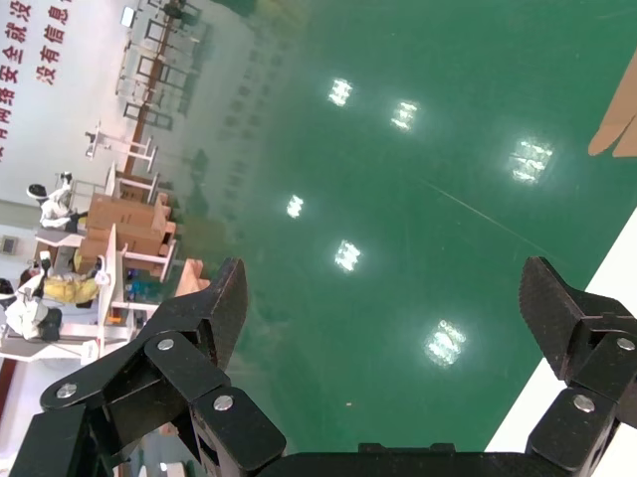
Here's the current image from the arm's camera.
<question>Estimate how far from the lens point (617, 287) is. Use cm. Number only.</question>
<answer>30.9</answer>
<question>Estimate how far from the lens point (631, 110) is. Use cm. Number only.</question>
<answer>32.7</answer>
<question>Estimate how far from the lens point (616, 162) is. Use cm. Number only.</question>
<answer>33.2</answer>
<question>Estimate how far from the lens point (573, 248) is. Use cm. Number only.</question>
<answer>35.2</answer>
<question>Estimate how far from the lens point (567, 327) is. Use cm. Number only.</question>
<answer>11.7</answer>
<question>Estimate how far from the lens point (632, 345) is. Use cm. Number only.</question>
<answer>9.6</answer>
